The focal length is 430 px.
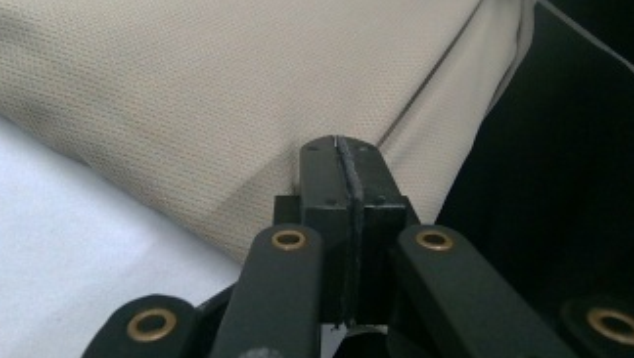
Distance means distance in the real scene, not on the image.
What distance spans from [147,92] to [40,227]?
0.041 m

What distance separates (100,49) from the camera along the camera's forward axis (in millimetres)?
92

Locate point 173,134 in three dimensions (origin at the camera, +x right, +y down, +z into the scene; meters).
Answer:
(-0.032, -0.010, 0.092)

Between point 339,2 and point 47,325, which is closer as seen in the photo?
point 47,325

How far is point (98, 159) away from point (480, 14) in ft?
0.501

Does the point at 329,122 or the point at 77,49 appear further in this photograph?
the point at 329,122

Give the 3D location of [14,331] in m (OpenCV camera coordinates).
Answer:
(-0.064, 0.033, 0.087)

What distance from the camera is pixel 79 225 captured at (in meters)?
0.100

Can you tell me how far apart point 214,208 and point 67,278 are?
3.9 centimetres

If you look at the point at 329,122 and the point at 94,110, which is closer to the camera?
the point at 94,110

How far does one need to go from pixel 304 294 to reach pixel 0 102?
76 mm

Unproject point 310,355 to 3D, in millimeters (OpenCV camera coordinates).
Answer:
(-1, 21, 51)

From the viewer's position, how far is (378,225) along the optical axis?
3.14 inches

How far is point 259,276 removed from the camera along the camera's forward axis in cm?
6.3

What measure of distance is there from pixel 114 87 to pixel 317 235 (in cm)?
5.7

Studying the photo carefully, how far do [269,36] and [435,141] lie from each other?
0.059 m

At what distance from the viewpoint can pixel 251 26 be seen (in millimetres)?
118

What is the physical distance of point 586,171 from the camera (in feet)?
0.916

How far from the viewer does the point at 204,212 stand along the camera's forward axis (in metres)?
0.089

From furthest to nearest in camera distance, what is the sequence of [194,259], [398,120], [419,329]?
[398,120]
[194,259]
[419,329]

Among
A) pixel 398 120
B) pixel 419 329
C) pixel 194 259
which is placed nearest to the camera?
pixel 419 329

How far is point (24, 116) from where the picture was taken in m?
0.085

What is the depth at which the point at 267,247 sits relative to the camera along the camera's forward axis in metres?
0.070
